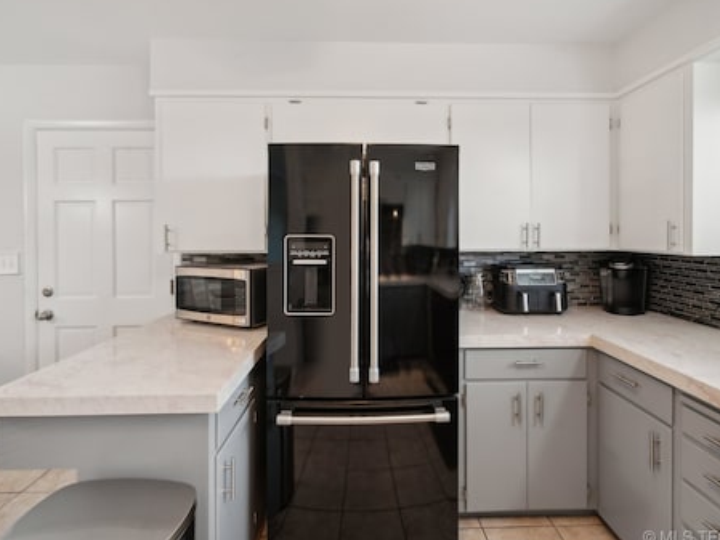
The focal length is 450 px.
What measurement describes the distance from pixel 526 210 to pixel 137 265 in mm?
2373

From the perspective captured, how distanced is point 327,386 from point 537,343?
38.3 inches

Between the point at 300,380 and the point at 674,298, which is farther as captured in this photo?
the point at 674,298

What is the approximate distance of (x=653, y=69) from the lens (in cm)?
210

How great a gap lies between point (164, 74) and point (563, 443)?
8.98 feet

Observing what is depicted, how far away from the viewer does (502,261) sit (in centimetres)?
275

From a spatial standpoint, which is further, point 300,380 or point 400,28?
point 400,28

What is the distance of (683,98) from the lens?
1906 mm

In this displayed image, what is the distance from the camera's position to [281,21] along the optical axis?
7.23 feet

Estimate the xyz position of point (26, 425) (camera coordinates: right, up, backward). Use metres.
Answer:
(-0.91, -0.42, -1.26)

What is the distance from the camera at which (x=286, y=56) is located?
241 cm

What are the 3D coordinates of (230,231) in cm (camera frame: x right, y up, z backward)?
(-69, 21, -241)

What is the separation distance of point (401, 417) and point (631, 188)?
5.57 feet

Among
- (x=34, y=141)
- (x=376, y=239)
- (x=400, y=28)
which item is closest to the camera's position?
(x=376, y=239)

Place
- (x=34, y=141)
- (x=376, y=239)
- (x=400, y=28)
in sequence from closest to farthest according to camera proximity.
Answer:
(x=376, y=239) < (x=400, y=28) < (x=34, y=141)

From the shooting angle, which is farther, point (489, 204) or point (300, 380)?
point (489, 204)

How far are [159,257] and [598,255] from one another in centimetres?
276

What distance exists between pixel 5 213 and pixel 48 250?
356 mm

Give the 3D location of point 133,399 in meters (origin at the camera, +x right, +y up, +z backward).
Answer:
(-0.62, -0.35, -1.25)

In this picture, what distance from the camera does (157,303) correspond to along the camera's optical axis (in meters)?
2.86

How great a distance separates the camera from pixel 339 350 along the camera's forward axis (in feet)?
5.88

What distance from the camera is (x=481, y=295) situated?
2674 millimetres

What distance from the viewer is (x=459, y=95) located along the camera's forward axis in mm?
2397
